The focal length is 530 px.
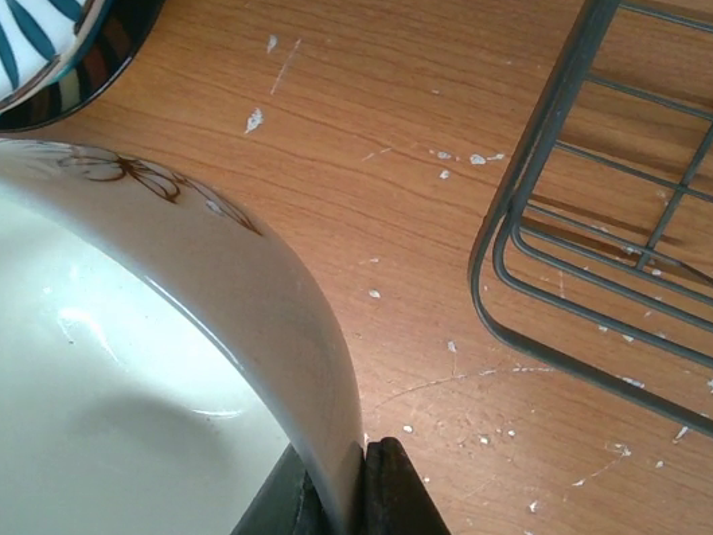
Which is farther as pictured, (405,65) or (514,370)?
(514,370)

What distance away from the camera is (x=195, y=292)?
63 millimetres

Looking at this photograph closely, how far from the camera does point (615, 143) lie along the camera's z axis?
24.0 cm

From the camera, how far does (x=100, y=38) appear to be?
23.5cm

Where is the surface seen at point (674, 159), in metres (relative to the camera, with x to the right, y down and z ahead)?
(0.140, -0.048, 0.236)

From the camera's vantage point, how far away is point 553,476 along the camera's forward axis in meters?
0.284

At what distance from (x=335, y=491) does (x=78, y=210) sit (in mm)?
48

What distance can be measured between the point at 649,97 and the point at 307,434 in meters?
0.232

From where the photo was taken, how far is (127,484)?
12.5 centimetres

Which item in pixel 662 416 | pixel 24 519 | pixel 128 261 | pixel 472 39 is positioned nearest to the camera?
pixel 128 261

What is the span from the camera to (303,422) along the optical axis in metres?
0.065

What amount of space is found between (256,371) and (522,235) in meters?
0.218

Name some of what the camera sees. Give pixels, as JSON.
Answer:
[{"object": "wire rack", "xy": [634, 215]}]

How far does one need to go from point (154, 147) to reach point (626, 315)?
0.849 feet

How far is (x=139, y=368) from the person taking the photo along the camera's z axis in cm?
13.1

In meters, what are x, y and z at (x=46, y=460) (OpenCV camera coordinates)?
(-0.074, 0.046, 0.122)

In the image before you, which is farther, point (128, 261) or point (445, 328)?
point (445, 328)

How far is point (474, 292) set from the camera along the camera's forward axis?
264 millimetres
